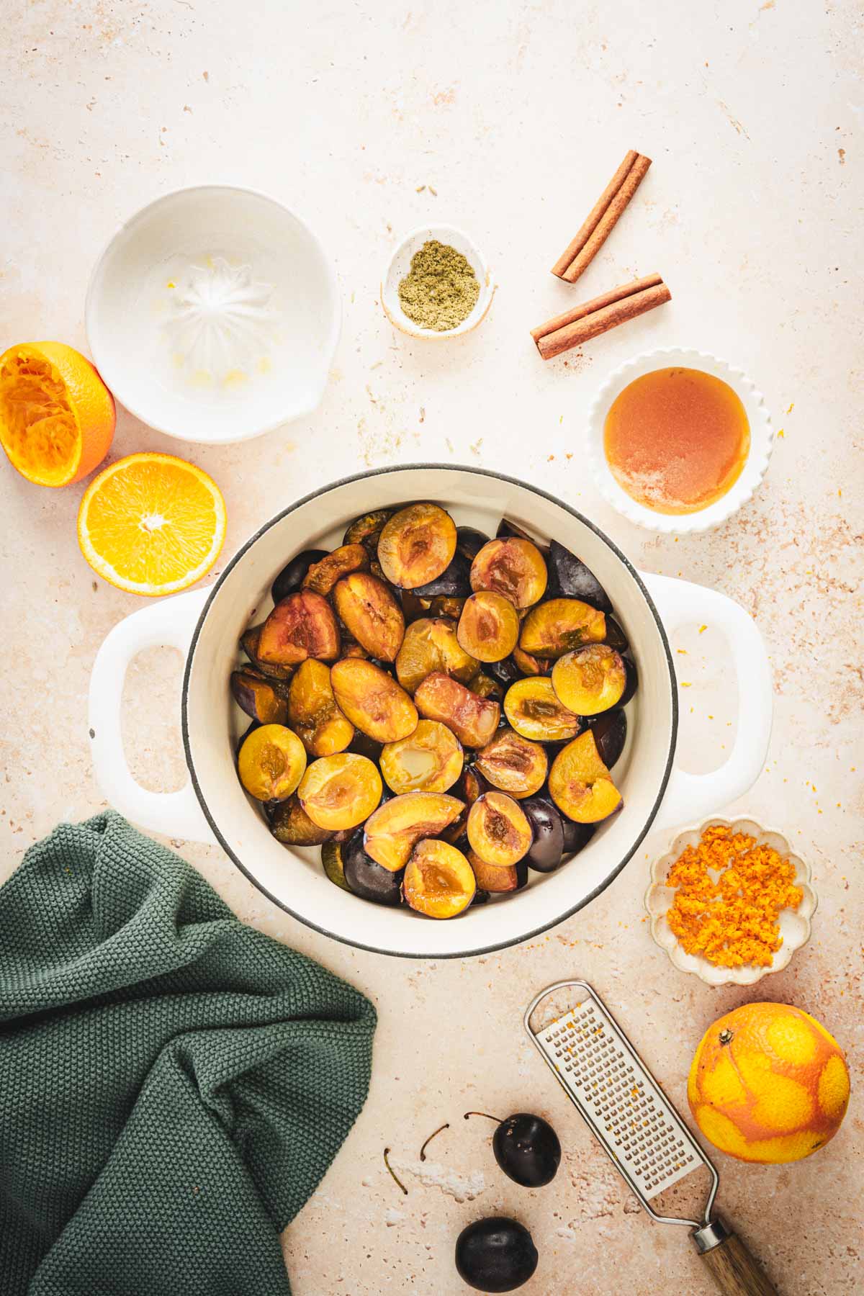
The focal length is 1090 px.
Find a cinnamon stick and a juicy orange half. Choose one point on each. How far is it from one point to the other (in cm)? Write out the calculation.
Cinnamon stick: at (600, 315), depth ≈ 55.7 cm
Juicy orange half: at (152, 524), depth ≈ 55.4 cm
Difference in the image plane ≈ 25.2 cm
Depth difference = 55.7 - 55.4 = 0.3 cm
Straight-line distance = sqrt(difference in the image plane^2 + depth difference^2) = sqrt(25.2^2 + 0.3^2) = 25.2 cm
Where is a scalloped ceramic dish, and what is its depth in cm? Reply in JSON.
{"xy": [747, 472], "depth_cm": 54.6}
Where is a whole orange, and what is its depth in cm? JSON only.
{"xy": [768, 1083], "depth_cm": 52.6}
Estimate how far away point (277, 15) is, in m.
0.57
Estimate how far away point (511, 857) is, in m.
0.51
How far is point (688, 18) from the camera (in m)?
0.57
